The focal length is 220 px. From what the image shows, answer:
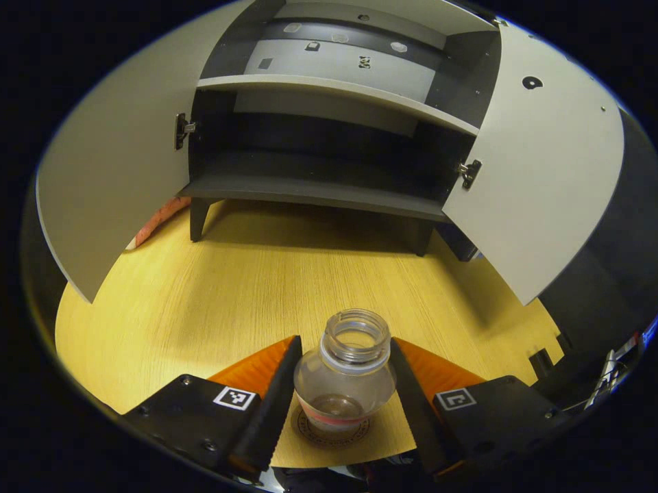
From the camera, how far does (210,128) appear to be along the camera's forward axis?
0.977 ft

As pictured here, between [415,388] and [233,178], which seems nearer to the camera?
[415,388]

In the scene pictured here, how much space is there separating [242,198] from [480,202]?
13.79 inches

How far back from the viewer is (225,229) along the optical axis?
1.278 ft

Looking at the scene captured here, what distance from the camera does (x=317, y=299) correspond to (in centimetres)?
30.1

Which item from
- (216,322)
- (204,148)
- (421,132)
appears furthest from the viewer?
(421,132)

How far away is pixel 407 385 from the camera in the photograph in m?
0.087

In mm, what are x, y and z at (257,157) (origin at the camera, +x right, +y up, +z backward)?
(-152, 208, -405)

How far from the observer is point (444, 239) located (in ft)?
1.628

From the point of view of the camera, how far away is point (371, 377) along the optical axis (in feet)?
0.322

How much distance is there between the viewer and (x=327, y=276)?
1.121 feet

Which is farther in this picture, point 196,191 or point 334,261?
point 334,261

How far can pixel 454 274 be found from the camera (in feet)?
1.292

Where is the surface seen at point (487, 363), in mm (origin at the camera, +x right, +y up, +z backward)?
(241, -208, -226)

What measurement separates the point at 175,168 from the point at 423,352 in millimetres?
341

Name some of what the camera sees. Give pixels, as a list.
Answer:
- coaster (333, 440)

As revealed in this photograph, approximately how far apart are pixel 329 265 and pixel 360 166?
278 mm

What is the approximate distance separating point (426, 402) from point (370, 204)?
0.957 ft
